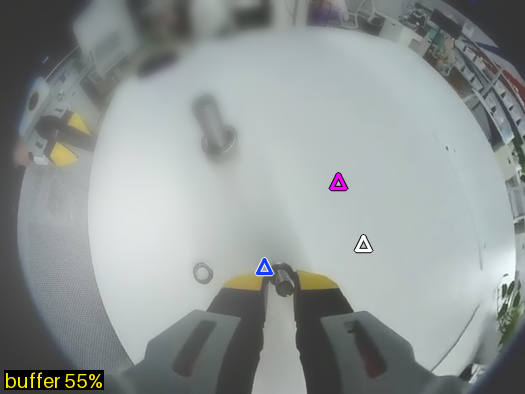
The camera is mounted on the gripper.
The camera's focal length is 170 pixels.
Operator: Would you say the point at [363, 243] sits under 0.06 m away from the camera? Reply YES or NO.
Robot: NO
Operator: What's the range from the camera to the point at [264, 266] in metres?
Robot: Somewhere near 0.136 m.
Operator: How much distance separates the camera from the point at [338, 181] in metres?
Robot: The camera is 0.160 m from the point at [338, 181].
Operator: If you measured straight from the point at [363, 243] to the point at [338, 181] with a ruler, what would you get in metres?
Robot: 0.065 m
